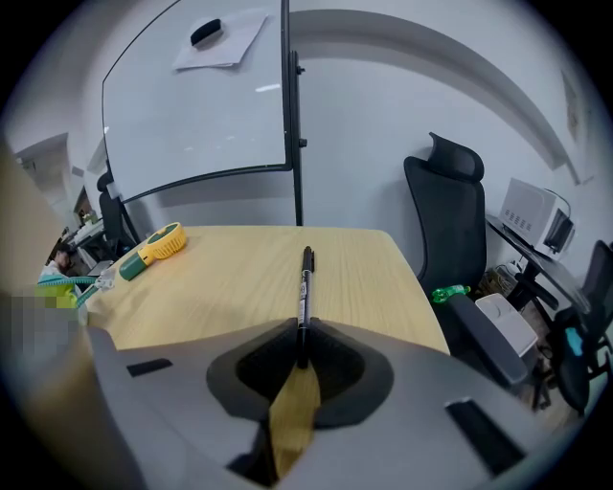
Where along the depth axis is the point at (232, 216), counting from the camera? About 32.6 inches.
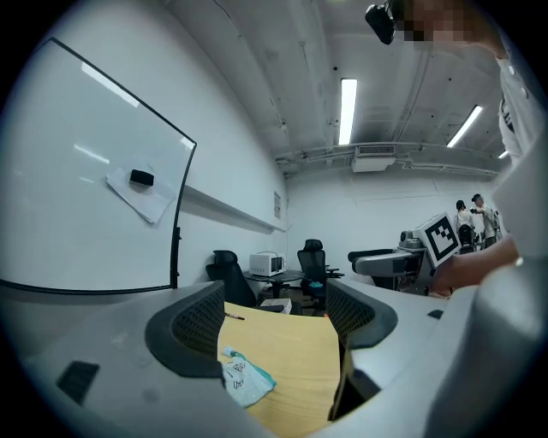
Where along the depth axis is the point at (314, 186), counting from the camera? About 131.0 inches.
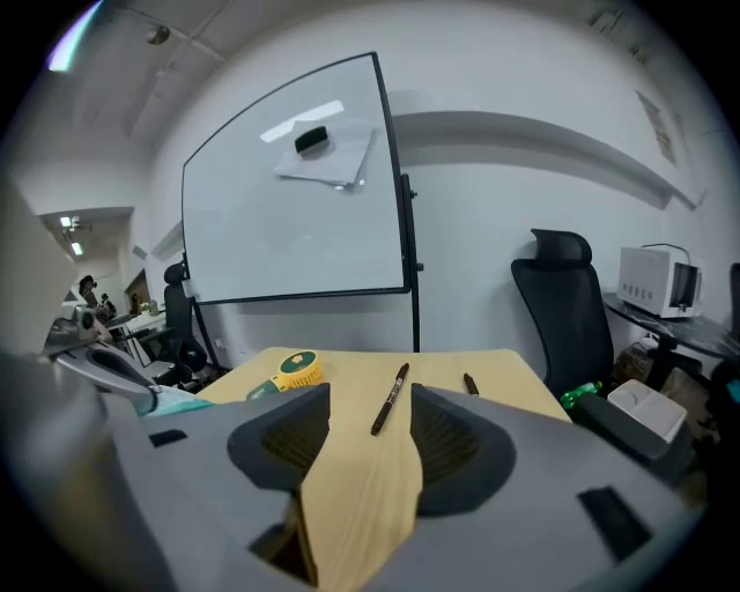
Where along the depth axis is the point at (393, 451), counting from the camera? About 5.9 inches.
